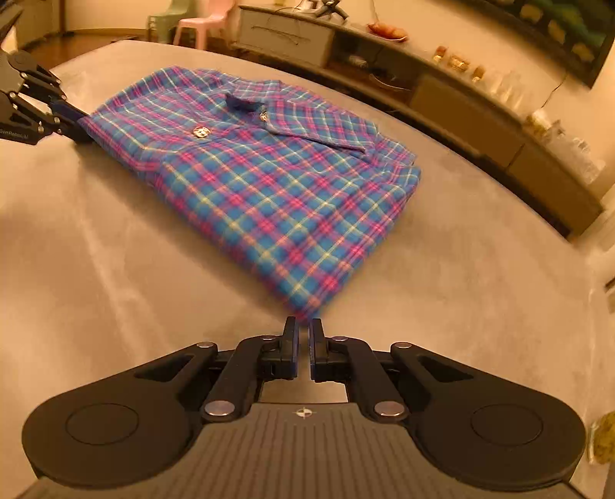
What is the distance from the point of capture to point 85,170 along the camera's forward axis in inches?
7.96

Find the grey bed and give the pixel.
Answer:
(115,269)

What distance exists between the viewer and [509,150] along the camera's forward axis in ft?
3.517

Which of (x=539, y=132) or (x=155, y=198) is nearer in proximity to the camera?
(x=155, y=198)

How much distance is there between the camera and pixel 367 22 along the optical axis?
124.1 cm

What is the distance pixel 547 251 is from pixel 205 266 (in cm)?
42.0

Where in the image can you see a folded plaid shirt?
[261,184]

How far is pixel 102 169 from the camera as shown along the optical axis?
0.679 ft

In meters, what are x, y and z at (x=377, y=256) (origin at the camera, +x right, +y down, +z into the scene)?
(0.054, -0.003, 0.218)

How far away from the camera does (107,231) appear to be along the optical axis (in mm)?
173

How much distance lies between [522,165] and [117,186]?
1566mm

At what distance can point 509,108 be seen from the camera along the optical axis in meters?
1.064

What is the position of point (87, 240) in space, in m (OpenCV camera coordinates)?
(-0.161, -0.016, 0.165)

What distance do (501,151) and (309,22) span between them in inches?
46.48

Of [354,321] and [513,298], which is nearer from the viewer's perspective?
[354,321]

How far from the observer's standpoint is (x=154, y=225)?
0.185 meters

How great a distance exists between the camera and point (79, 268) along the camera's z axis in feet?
0.500

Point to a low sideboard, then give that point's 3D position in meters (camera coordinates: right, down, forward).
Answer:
[481,115], at (0.819, -0.690, 1.050)

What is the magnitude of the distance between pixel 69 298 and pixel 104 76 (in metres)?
0.477

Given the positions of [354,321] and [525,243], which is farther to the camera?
[525,243]
